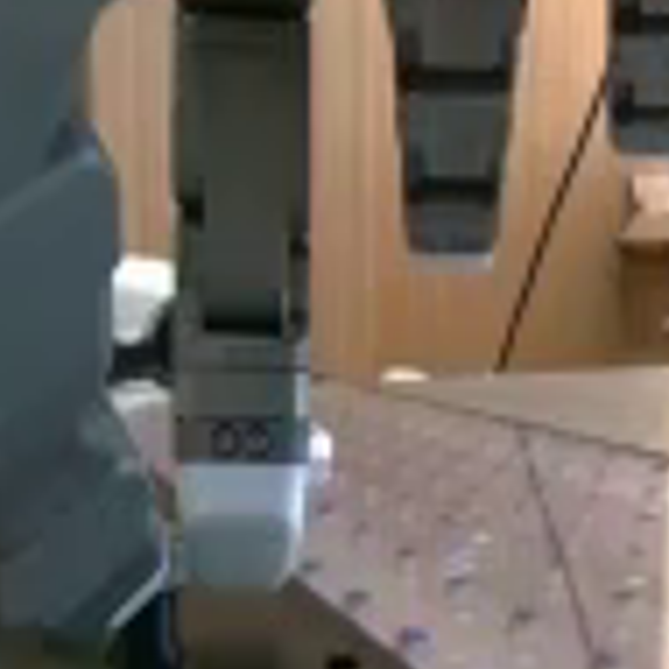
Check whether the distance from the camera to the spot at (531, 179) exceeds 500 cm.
No.
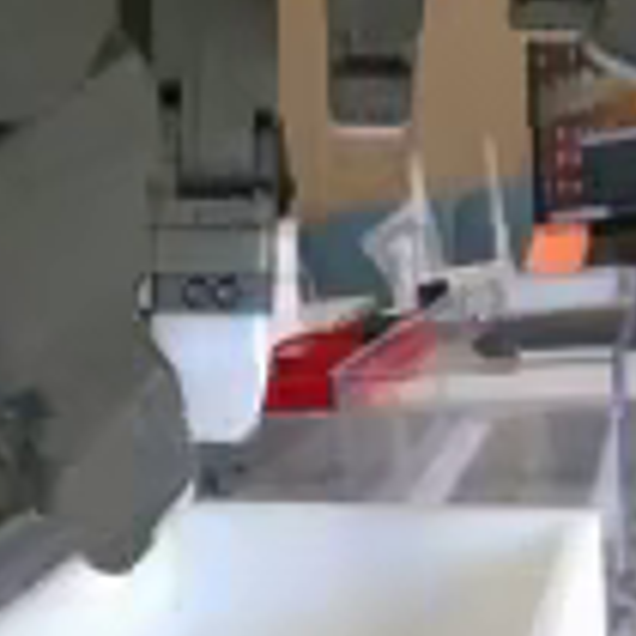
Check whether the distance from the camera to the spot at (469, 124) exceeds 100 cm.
Yes.
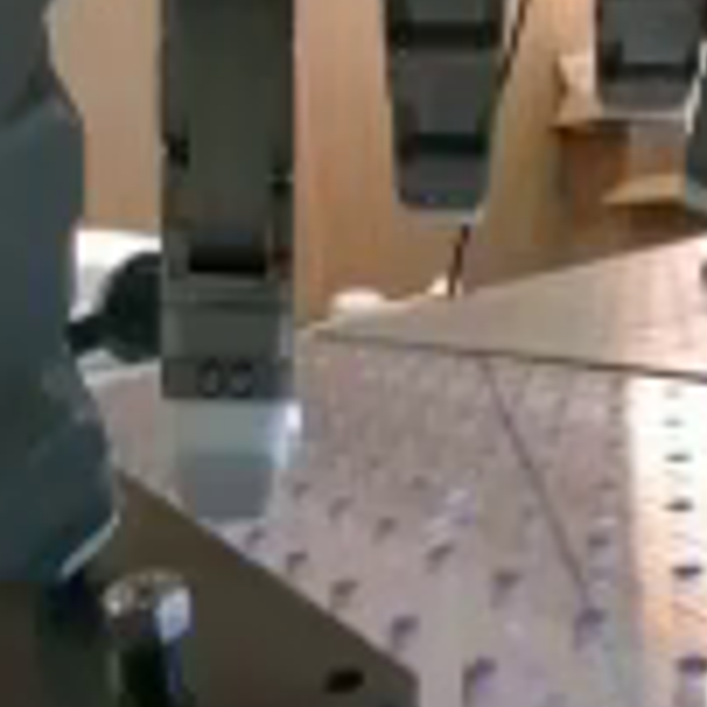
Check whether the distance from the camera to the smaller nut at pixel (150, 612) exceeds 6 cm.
Yes.
